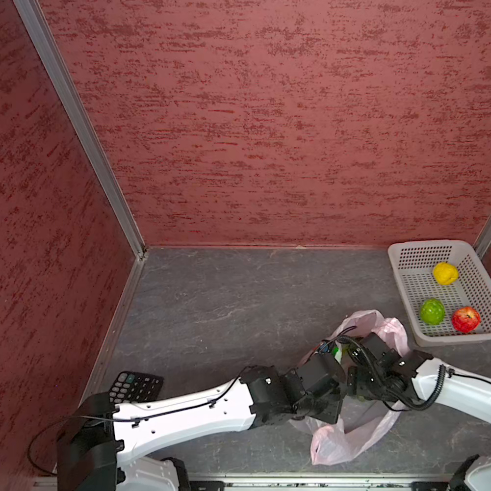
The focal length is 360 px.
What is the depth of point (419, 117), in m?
0.92
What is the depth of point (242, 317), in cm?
105.9
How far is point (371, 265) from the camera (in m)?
1.21
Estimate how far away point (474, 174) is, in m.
1.05
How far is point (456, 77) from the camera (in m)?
0.84
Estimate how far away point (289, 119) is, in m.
0.91
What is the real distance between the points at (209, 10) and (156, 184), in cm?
49.7
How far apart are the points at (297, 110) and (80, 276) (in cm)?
70.9
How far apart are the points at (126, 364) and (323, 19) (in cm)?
95.3
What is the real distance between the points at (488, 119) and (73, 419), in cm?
109.3
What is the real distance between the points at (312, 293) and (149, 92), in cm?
69.5
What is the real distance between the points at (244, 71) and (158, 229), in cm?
61.1
